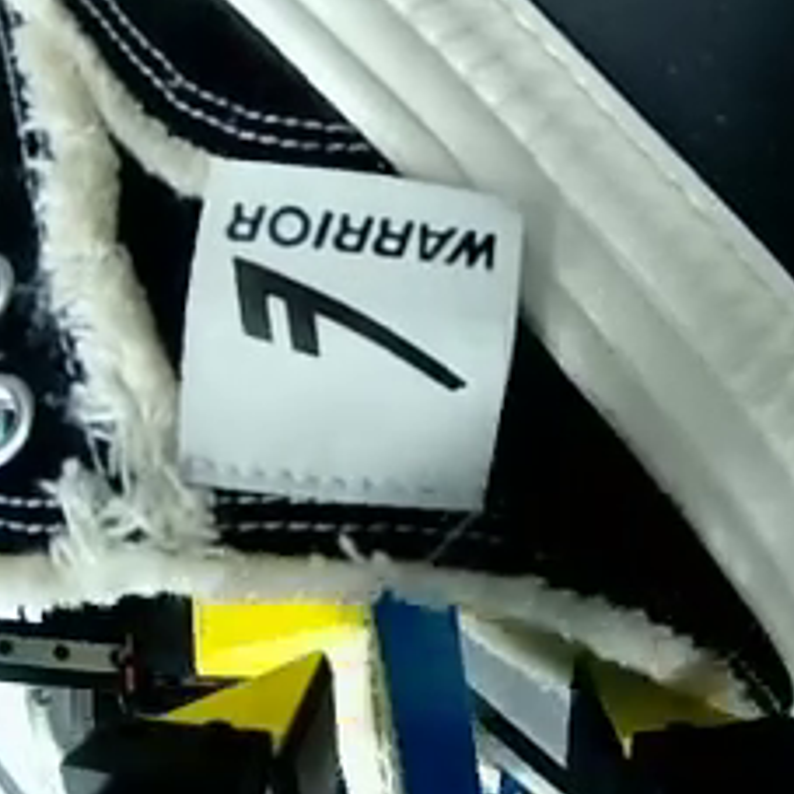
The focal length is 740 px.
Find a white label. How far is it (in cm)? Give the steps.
Position in the image: (348, 341)
Opposite edges: (332, 502), (366, 175)
Apparent size = sqrt((366 - 332)^2 + (502 - 175)^2) = 329 px
Physical size: about 3.4 cm
Depth = focal length * physical size / apparent size = 740 * 3.4 / 329 = 7.6 cm
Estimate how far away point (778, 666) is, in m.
0.081
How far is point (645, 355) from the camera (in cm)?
8.0
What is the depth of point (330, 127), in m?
0.084
